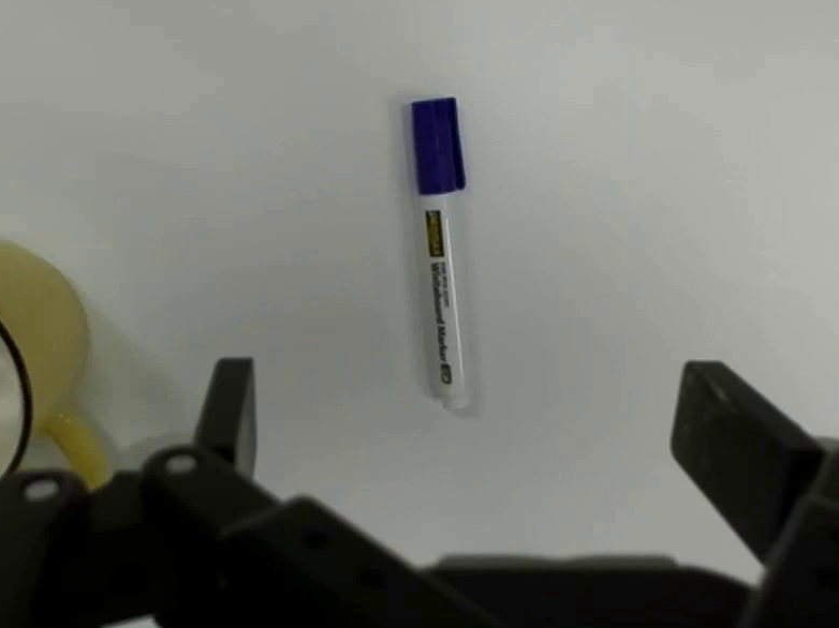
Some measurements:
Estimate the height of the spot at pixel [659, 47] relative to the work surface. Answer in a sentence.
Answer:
The spot at pixel [659, 47] is 0.0 cm above the work surface.
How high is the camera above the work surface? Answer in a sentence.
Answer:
The camera is 32.9 cm above the work surface.
